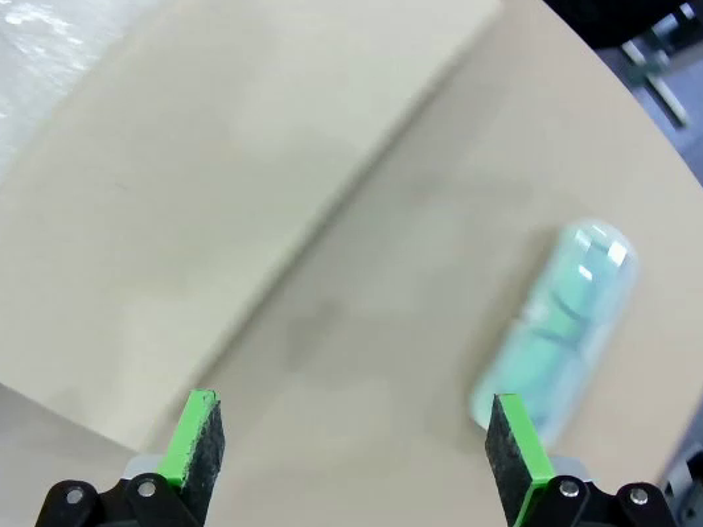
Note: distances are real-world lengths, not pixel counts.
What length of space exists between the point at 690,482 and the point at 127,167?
2159 millimetres

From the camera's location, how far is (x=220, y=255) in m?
0.221

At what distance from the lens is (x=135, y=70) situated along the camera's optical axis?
17.4 centimetres

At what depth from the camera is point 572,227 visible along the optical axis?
0.318 meters

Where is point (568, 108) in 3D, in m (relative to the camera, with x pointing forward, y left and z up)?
(0.321, -0.162, 0.117)

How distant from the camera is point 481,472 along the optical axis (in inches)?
11.82

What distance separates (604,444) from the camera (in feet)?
1.068

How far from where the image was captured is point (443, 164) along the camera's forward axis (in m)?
0.297

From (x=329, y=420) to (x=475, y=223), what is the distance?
0.154 metres

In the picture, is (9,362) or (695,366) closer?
(9,362)

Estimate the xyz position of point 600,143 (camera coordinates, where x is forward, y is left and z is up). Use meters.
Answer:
(0.328, -0.191, 0.094)

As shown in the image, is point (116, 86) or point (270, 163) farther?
point (270, 163)

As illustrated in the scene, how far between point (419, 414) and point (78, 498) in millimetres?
235

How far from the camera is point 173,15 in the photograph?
17.5cm

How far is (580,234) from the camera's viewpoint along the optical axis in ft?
1.035

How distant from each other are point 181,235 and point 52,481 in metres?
0.189

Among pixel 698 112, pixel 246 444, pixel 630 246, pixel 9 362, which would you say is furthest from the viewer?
pixel 698 112

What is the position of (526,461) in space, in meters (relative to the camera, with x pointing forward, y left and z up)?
(0.101, -0.041, -0.047)

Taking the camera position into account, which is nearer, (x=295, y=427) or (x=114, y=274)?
(x=114, y=274)

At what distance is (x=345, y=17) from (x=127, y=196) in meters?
0.137

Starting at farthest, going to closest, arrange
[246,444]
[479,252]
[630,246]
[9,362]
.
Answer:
[630,246] → [479,252] → [246,444] → [9,362]

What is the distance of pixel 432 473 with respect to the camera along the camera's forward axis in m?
0.292

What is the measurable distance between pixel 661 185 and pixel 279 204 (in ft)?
1.049
